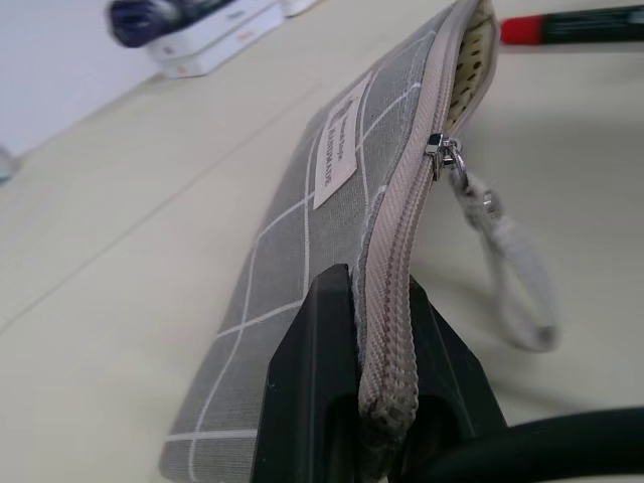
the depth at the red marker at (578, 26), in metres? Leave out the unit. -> 0.241
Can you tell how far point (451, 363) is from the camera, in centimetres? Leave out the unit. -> 6.2
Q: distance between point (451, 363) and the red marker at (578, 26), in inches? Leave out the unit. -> 10.7
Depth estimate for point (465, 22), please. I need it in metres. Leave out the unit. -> 0.135
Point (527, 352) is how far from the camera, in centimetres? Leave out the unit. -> 11.0
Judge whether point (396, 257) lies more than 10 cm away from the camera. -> no
